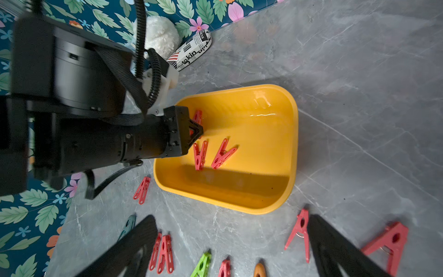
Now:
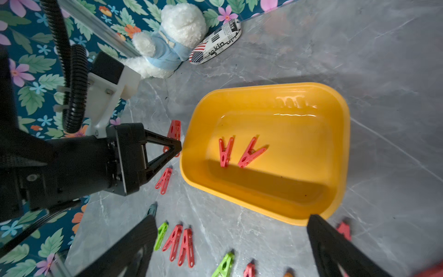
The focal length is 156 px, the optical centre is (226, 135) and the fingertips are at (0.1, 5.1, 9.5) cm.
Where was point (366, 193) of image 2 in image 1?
[321, 179]
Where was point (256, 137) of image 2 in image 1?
[227, 138]
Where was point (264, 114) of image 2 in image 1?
[233, 116]
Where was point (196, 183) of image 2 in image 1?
[174, 189]
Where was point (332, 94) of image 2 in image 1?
[284, 94]
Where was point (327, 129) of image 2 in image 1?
[286, 126]
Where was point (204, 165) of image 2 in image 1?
[180, 170]
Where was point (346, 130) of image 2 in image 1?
[296, 125]
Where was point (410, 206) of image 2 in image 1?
[356, 187]
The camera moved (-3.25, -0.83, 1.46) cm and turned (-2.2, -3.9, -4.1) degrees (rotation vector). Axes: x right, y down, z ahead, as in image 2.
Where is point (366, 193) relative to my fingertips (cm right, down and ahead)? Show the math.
Same point in image 1: (321, 179)
Lens distortion: small
With the camera's turn undone = (321, 179) rotated by (2.2, 3.9, 4.1) degrees = (332, 182)
Parallax in x = 332 − 366 = -34 px
Pixels from centre = 332 − 226 = 106 px
Depth = (focal length × move right − pixels from centre × move ahead) / parallax = (156 × (-3.25) − 106 × 1.46) / (-34) = (-507 − 154.76) / (-34) = -661.76 / (-34) = 19.5 cm
Right of the camera ≈ 17.5 cm
Down from the camera ≈ 6.8 cm
Offset = (right, down, depth) − fingertips = (17.5, 6.8, 19.5) − (0.1, 5.1, 9.5) = (17.4, 1.7, 10.0) cm
Between the fingers? no
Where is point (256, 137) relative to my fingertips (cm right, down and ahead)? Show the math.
Same point in image 1: (227, 138)
Lens distortion: small
With the camera's turn undone = (227, 138) rotated by (2.2, 3.9, 4.1) degrees = (238, 132)
Parallax in x = 238 − 256 = -18 px
Pixels from centre = 238 − 226 = 12 px
Depth = (focal length × move right − pixels from centre × move ahead) / parallax = (156 × (-3.25) − 12 × 1.46) / (-18) = (-507 − 17.52) / (-18) = -524.52 / (-18) = 29.1 cm
Right of the camera = (x − centre x) × depth / focal length = (256 − 226) × 29.1 / 156 = 5.6 cm
Down from the camera = (y − centre y) × depth / focal length = (137 − 135) × 29.1 / 156 = 0.4 cm
Offset = (right, down, depth) − fingertips = (5.6, 0.4, 29.1) − (0.1, 5.1, 9.5) = (5.5, -4.7, 19.6) cm
Between the fingers? no
